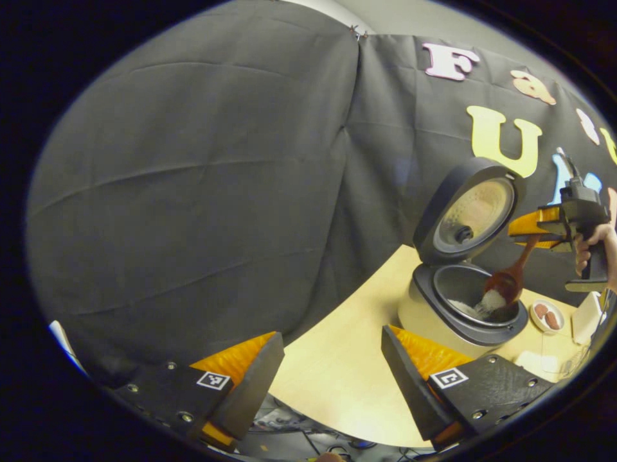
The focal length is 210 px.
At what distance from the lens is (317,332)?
1.233 ft

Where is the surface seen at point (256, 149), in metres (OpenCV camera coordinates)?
(-0.182, -0.308, 0.626)

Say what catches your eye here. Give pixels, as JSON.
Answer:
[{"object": "open rice cooker", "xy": [459, 308]}]

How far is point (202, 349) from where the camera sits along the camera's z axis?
64.2 centimetres

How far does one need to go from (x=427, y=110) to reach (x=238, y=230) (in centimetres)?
95.1

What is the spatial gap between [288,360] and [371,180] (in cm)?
85.8

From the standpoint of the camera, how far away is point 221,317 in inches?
27.32

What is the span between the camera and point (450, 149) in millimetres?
629

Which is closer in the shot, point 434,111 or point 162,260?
point 162,260

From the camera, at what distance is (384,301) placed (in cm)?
48.2

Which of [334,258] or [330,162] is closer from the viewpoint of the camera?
[330,162]

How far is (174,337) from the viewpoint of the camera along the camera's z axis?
22.00 inches

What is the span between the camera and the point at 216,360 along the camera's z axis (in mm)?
90

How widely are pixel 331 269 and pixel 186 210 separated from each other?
32.41 inches

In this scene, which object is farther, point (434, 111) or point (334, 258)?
point (334, 258)

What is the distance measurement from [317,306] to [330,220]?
1.818 ft

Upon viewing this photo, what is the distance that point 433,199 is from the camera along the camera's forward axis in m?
0.293

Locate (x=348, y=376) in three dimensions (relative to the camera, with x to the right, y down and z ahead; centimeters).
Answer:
(6.2, 29.2, 27.1)
